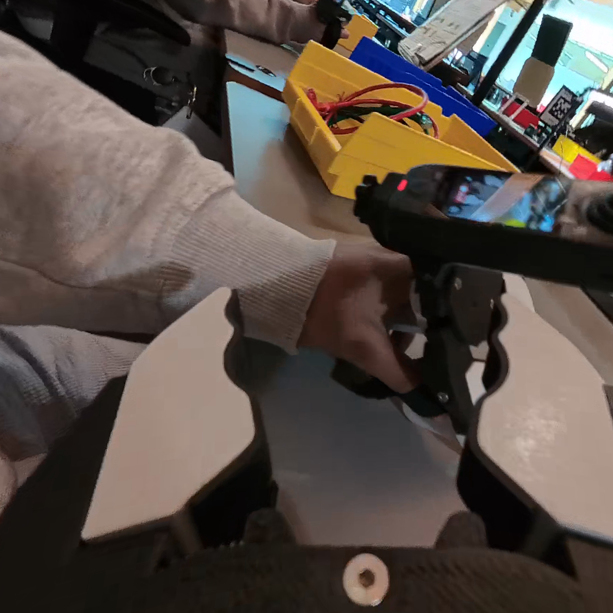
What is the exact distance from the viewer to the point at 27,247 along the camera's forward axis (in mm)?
193

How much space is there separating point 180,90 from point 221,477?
0.954m

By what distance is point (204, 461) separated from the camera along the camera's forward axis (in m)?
0.073

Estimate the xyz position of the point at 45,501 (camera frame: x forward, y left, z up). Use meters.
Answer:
(0.070, 0.041, -0.031)

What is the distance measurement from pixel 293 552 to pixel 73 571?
3.1 centimetres

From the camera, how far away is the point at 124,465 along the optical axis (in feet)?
0.243

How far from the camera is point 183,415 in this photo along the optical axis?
0.272ft

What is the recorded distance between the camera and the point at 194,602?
50 millimetres

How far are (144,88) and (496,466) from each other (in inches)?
38.49

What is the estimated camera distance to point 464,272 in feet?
0.590

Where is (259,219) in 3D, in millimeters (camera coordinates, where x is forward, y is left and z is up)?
(204, 21, 44)

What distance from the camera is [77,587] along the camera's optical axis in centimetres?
5.8

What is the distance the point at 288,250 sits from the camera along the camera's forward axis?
0.653 ft

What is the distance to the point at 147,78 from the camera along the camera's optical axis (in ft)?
2.748

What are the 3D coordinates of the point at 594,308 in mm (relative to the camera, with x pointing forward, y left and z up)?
(557, -465, -5)
